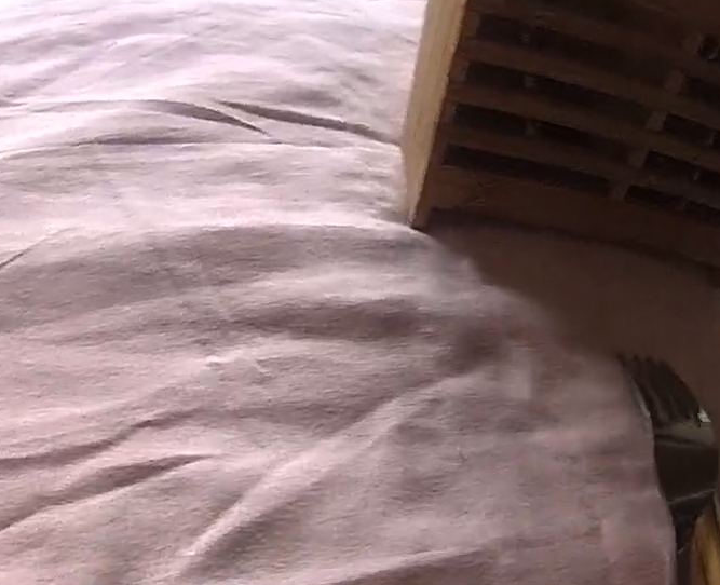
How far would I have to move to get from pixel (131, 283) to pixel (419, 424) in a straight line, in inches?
approximately 3.6 inches
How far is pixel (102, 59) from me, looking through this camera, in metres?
approximately 0.280 metres
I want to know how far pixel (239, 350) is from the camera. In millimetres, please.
approximately 175 millimetres
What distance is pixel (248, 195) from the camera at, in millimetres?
approximately 223 millimetres
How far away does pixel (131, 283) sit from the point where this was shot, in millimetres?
approximately 185 millimetres
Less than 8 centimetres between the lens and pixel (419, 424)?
no
